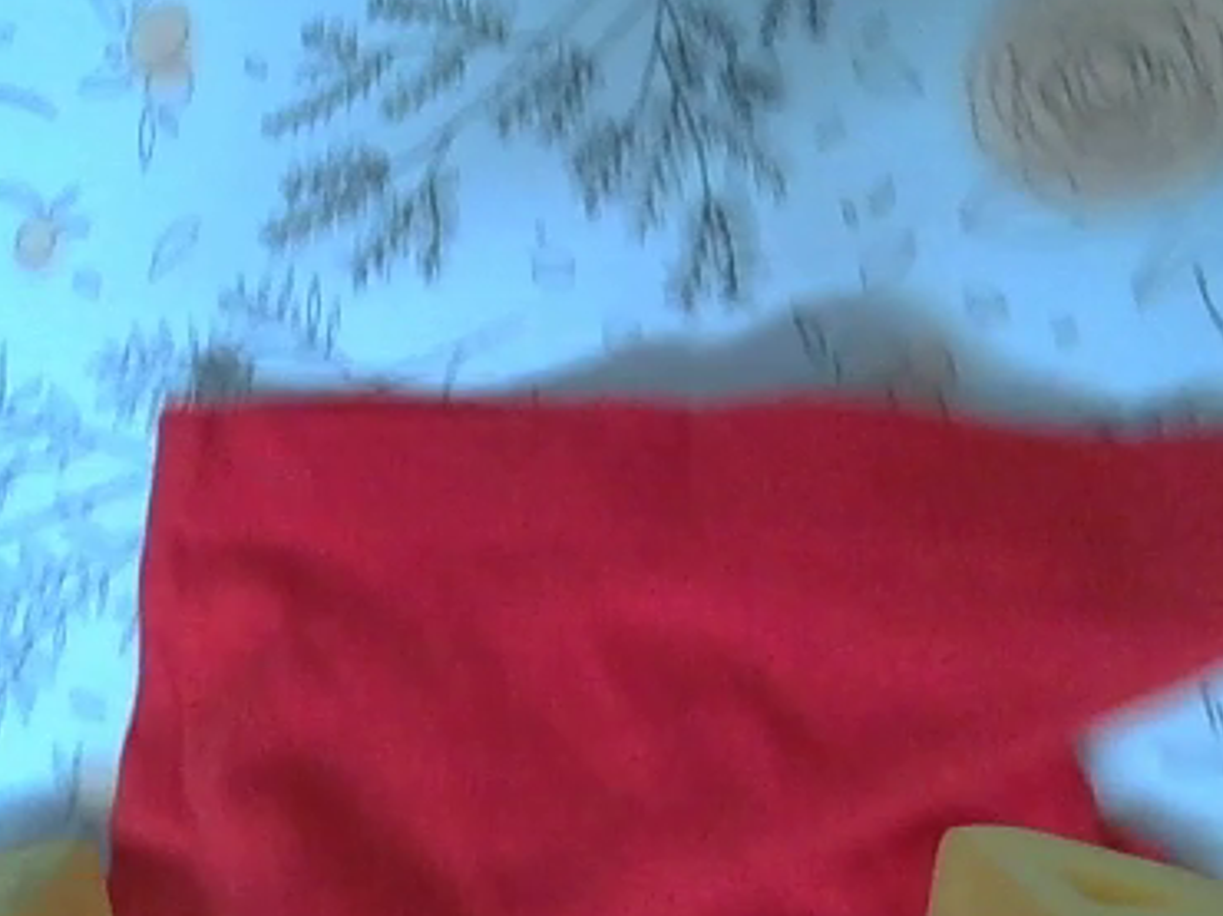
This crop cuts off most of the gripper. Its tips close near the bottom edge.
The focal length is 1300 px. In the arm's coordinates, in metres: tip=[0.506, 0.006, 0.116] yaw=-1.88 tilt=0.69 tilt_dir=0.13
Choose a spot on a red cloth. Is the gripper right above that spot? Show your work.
Red cloth: at (566, 735)
Where the gripper would land: (732, 765)
Offset right in the picture ≈ -0.024 m
Offset up in the picture ≈ 0.004 m
Picture right, in the arm's axes = (cos(yaw), sin(yaw)) = (cos(-1.88), sin(-1.88)) = (-0.304, -0.953)
Picture up, in the arm's axes = (-sin(yaw), cos(yaw)) = (0.953, -0.304)
Move = offset right · picture right + offset up · picture up = -0.024 · (-0.304, -0.953) + 0.004 · (0.953, -0.304) = (0.011, 0.022) m
New position = tip + move = (0.506, 0.006) + (0.011, 0.022) = (0.517, 0.028) m
Length of the move = √(0.011² + 0.022²) = 0.025 m
Lined up (within 0.02 m)? 0.025 ≥ 0.02, so no
